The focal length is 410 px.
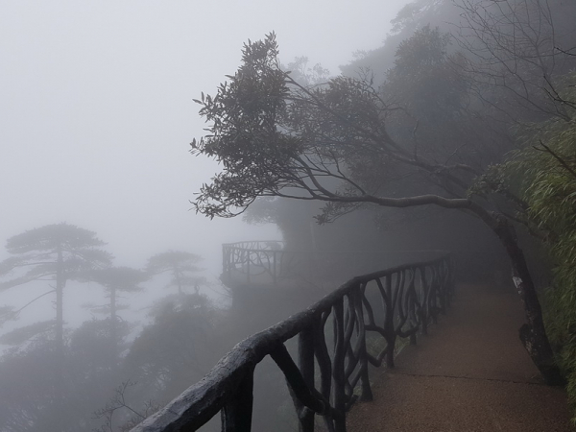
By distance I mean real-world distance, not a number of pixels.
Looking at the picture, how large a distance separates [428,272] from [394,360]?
5040 mm

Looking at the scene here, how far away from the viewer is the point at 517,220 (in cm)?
540

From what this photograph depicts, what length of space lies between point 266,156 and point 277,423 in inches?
296

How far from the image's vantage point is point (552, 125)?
5.34m

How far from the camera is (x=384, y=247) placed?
1545cm

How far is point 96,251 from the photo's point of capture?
88.4 ft

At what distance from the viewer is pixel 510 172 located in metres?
6.06

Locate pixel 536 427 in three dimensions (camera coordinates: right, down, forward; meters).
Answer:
(2.04, 1.74, 3.30)

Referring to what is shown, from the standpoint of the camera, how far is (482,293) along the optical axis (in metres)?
10.0

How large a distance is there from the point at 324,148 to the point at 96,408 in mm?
16325

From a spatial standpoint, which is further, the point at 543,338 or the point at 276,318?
the point at 276,318

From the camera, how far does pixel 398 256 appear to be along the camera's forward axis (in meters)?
13.7

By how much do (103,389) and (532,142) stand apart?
19744 millimetres

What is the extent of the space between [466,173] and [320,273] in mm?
7734

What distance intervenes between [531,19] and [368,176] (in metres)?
7.04

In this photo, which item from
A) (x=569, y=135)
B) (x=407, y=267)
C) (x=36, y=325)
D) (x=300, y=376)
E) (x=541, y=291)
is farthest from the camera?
(x=36, y=325)

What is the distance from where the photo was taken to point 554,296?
159 inches

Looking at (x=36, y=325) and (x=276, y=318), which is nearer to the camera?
(x=276, y=318)

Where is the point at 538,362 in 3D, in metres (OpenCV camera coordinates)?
(2.67, 1.56, 4.28)

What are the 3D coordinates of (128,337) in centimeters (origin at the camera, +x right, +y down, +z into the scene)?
(-1035, 788, 2705)

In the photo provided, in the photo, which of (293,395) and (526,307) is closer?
(293,395)

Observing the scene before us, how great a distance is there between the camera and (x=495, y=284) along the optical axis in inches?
440

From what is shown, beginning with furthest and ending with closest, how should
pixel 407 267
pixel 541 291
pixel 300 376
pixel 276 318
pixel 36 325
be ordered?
1. pixel 36 325
2. pixel 276 318
3. pixel 541 291
4. pixel 407 267
5. pixel 300 376
